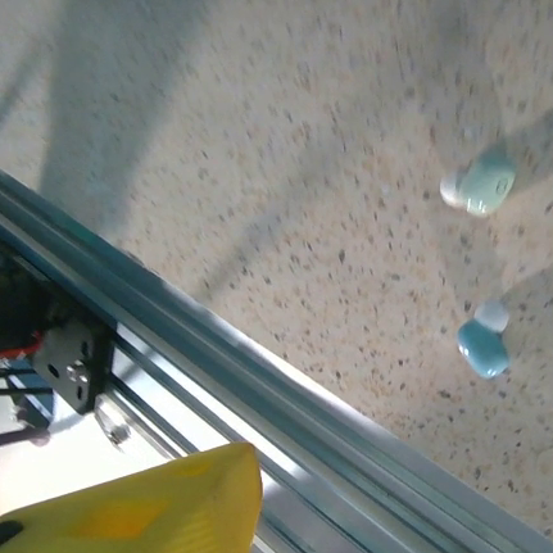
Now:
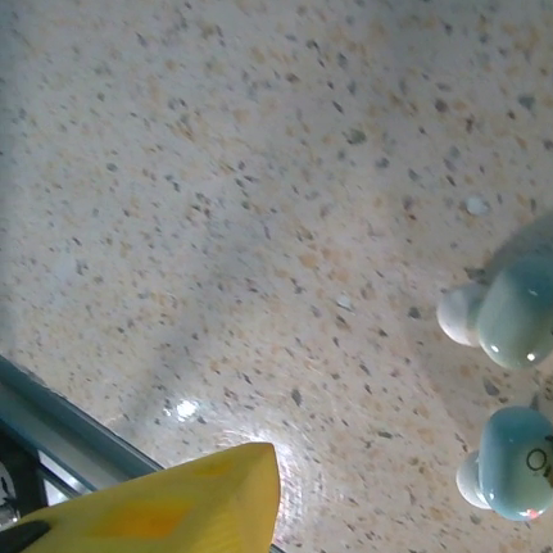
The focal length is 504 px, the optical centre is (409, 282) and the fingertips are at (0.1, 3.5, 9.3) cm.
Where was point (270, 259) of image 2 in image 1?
[343, 165]
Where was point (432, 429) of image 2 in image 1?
[425, 270]
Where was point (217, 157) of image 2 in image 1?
[322, 101]
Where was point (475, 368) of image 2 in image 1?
[456, 228]
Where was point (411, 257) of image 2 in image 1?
[429, 161]
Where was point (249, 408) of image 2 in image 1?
[306, 268]
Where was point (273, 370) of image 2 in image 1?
[329, 238]
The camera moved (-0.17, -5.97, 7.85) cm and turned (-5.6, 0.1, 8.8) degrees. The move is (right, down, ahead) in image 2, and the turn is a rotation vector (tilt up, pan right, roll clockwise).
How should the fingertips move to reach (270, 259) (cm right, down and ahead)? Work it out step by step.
In image 1: (343, 165)
Lens distortion: small
Corrected for the turn = (343, 165) rotated by (5.6, -0.1, -8.8) degrees = (319, 124)
Disparity in y = 124 - 259 = -135 px
Pixels from centre = 124 - 282 = -158 px
Depth = (focal length * move down - pixels from centre * move ahead) / disparity = (504 * (-5.97) - (-158) * 7.85) / (-135) = (-3008.88 - (-1240.3)) / (-135) = -1768.58 / (-135) = 13.1 cm
Right of the camera = (x - centre x) * depth / focal length = (270 - 409) * 13.1 / 504 = -3.6 cm
Down from the camera = (y - centre y) * depth / focal length = (259 - 282) * 13.1 / 504 = -0.6 cm
Offset = (right, down, depth) - fingertips = (-3.6, -0.6, 13.1) - (0.1, 3.5, 9.3) = (-3.7, -4.1, 3.8) cm
Between the fingers? no
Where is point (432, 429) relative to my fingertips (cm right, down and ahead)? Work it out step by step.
In image 1: (425, 270)
Lens distortion: small
Corrected for the turn = (425, 270) rotated by (5.6, -0.1, -8.8) degrees = (418, 218)
Disparity in y = 218 - 429 = -211 px
Pixels from centre = 218 - 282 = -64 px
Depth = (focal length * move down - pixels from centre * move ahead) / disparity = (504 * (-5.97) - (-64) * 7.85) / (-211) = (-3008.88 - (-502.4)) / (-211) = -2506.48 / (-211) = 11.9 cm
Right of the camera = (x - centre x) * depth / focal length = (432 - 409) * 11.9 / 504 = 0.5 cm
Down from the camera = (y - centre y) * depth / focal length = (429 - 282) * 11.9 / 504 = 3.5 cm
Offset = (right, down, depth) - fingertips = (0.5, 3.5, 11.9) - (0.1, 3.5, 9.3) = (0.4, 0.0, 2.6) cm
Between the fingers? no
